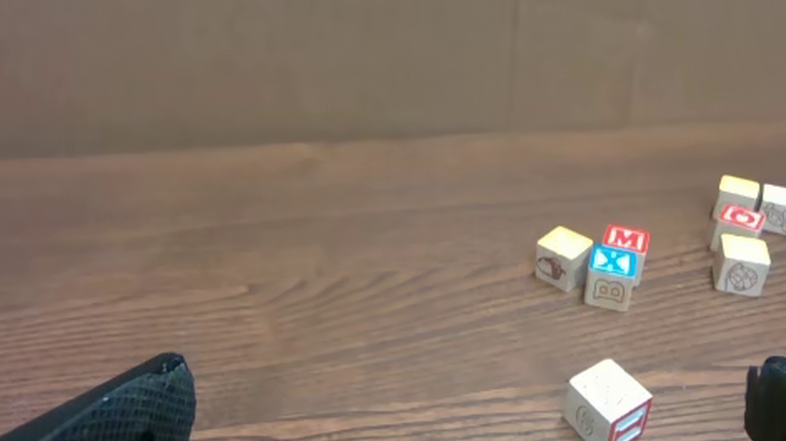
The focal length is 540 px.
Input: What would you say the width of the pale block @ column 606, row 398 is?
[A] 46 millimeters [B] 26 millimeters
Output: A
Input: Okay, the pale block @ column 606, row 398 versus the white block @ column 781, row 198: which one's closer to the camera?
[A] the white block [B] the pale block
Output: B
